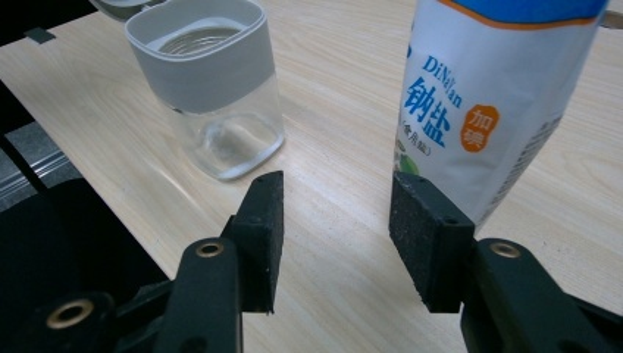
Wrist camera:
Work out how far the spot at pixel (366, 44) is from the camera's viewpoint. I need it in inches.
Roughly 14.0 in from the viewpoint.
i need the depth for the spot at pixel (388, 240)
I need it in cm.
The spot at pixel (388, 240) sits about 20.5 cm away.
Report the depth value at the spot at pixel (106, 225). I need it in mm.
Approximately 308 mm.
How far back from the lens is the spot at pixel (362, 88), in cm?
I'd estimate 30.6 cm.
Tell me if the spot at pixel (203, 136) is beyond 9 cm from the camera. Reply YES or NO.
YES
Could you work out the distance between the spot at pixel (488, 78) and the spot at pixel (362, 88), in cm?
21.6 cm
